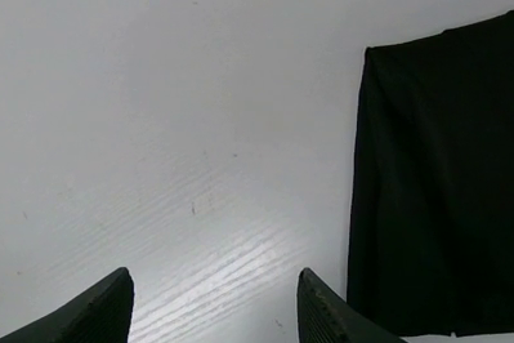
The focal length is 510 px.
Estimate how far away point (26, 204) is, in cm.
38.5
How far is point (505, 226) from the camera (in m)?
0.34
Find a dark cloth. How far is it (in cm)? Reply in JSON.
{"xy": [499, 187], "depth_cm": 33.9}
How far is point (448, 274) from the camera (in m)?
0.34
